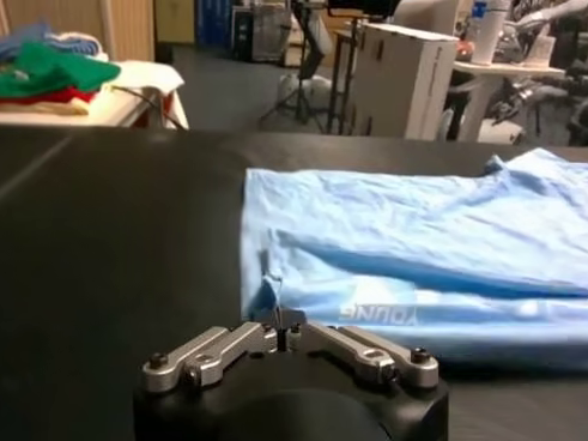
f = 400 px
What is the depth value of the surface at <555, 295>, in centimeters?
The depth is 28.1cm.
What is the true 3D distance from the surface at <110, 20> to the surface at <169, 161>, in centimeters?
About 171.8cm apart.
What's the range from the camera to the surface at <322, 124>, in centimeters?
Maybe 343.0cm.
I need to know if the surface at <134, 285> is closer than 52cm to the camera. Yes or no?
yes
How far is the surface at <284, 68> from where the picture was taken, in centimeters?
549.1cm.
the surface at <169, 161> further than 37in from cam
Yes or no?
no
